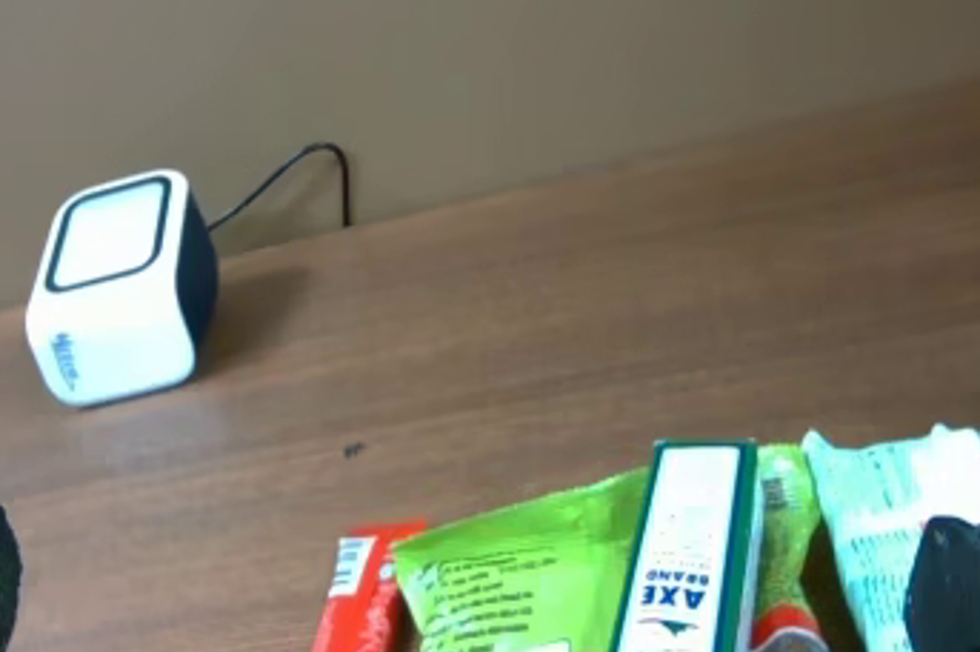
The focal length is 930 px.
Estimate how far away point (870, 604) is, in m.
0.26
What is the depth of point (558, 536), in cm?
30.3
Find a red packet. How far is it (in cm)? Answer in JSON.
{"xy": [361, 621], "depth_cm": 31.8}
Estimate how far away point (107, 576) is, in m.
0.39
